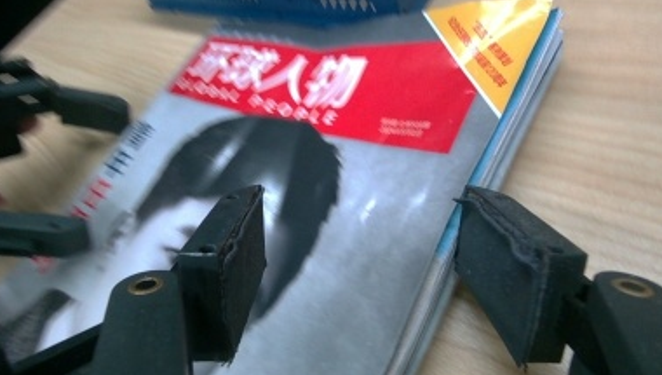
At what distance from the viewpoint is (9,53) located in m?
0.427

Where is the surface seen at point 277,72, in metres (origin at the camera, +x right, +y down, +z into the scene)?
(-0.028, -0.060, 0.197)

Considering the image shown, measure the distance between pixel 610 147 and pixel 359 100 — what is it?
3.61 inches

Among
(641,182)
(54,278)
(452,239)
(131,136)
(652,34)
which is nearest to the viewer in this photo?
(452,239)

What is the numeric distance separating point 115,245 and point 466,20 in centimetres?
18.6

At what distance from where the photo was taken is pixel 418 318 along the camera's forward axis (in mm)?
106

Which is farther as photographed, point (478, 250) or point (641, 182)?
point (641, 182)

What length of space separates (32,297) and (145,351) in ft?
0.593

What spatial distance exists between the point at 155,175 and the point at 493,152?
160 mm

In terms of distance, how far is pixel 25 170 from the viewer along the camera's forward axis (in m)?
0.265

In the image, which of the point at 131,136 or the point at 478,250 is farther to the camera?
the point at 131,136

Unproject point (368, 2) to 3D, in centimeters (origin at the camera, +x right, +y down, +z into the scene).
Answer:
(1.8, -9.0, 18.4)

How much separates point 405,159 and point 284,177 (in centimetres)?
5.0

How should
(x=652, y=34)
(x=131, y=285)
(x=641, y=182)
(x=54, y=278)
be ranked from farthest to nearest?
(x=54, y=278) → (x=652, y=34) → (x=641, y=182) → (x=131, y=285)

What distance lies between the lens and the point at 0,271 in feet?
0.694

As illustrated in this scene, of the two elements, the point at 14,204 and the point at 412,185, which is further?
the point at 14,204

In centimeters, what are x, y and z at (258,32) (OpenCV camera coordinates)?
(-4.3, -9.2, 22.5)

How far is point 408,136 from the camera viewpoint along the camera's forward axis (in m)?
0.141

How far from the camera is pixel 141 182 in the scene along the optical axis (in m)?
0.194

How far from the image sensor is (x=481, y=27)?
0.149 metres

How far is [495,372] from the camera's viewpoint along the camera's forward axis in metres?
0.109

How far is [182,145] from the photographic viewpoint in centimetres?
19.6

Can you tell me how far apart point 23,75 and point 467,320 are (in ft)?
0.875
